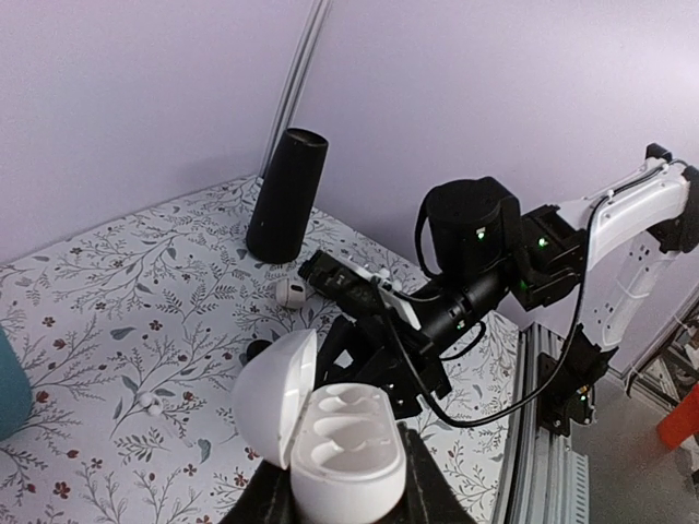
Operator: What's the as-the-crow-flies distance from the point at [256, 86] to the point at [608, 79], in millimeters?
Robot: 701
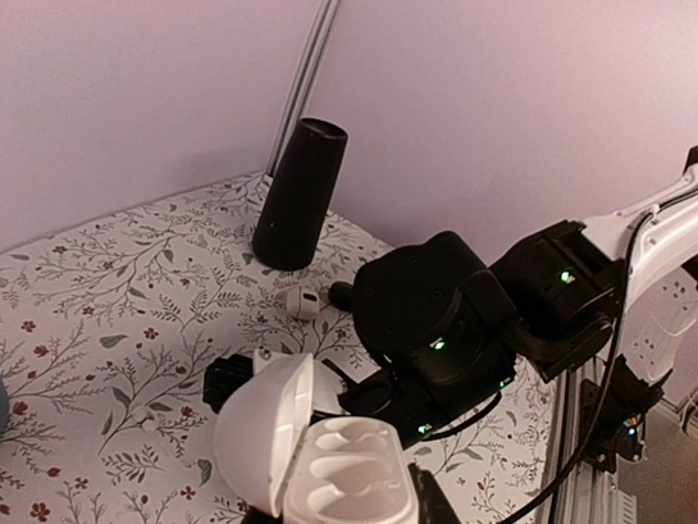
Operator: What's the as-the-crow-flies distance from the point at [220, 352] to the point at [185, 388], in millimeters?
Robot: 68
